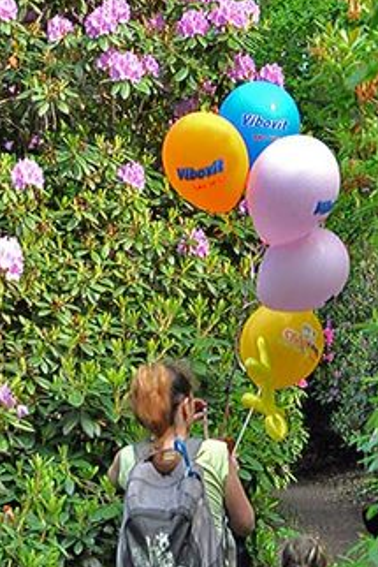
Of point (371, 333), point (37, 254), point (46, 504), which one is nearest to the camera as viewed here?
point (371, 333)

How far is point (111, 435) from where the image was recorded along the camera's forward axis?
40.0 ft

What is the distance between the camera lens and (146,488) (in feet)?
32.7

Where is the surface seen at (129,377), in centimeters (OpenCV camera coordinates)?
(-22, 35, 1227)

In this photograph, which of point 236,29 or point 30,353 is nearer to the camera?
point 30,353

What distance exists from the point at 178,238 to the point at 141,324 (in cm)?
66

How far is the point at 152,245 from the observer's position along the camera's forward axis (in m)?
13.2

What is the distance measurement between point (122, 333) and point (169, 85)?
2.14 m

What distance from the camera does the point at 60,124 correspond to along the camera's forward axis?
13.9 metres

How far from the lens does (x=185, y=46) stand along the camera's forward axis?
47.3 ft

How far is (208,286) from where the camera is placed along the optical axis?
13.4 m

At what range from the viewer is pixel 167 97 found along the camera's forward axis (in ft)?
48.1

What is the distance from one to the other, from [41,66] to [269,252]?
244 centimetres

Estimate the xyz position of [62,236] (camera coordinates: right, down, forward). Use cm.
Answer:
(-50, -18, 1309)

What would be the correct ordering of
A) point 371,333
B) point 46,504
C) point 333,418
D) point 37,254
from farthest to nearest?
1. point 333,418
2. point 37,254
3. point 46,504
4. point 371,333

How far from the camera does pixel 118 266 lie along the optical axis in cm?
1306

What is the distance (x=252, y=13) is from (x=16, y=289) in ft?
9.33

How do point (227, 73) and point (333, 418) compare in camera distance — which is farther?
point (333, 418)

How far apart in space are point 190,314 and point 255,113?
1.08m

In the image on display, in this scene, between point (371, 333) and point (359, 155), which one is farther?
point (359, 155)

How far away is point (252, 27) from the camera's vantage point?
14.9 m

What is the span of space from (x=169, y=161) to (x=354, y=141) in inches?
133

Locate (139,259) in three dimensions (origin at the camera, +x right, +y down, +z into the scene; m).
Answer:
(-0.19, -0.09, 13.16)
